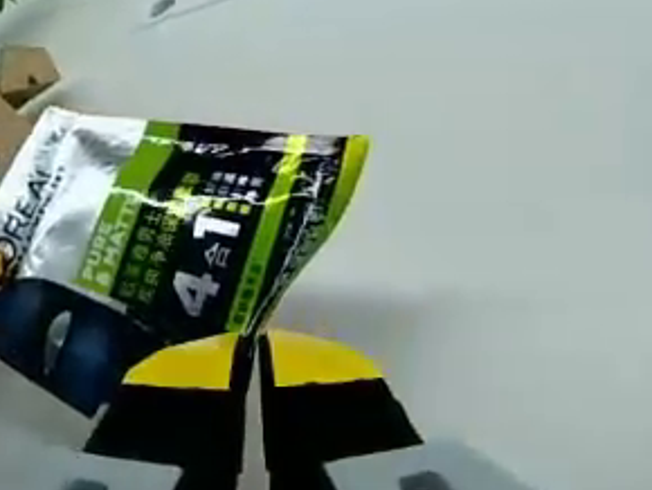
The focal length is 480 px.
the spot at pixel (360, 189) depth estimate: 250 millimeters
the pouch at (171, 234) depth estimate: 156 millimeters
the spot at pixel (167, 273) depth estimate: 153 millimeters
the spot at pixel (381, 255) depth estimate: 227 millimeters
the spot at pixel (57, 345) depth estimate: 151 millimeters
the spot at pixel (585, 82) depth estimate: 232 millimeters
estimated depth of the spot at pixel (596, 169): 206 millimeters
